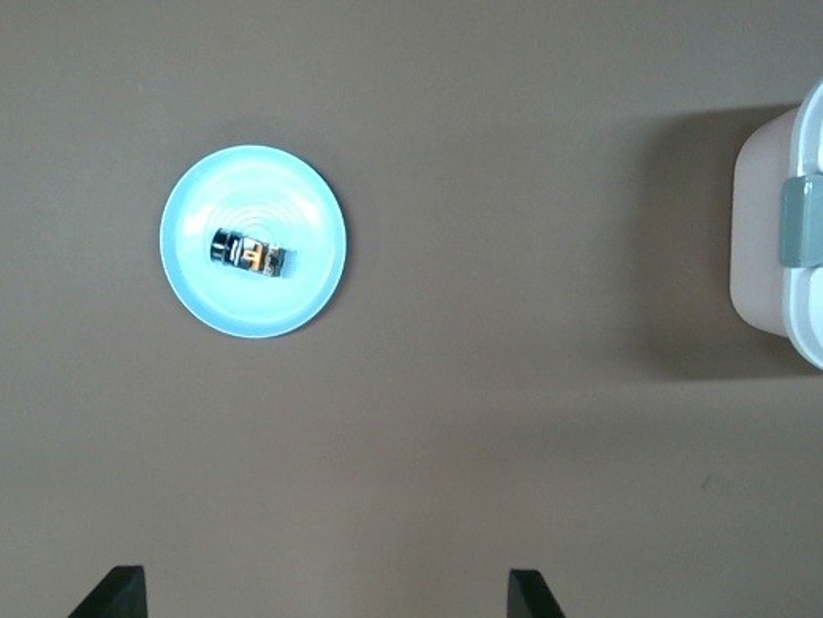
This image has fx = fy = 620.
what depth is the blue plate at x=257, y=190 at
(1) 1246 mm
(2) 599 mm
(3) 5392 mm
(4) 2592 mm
2
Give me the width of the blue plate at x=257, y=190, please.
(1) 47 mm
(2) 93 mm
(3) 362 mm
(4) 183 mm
4
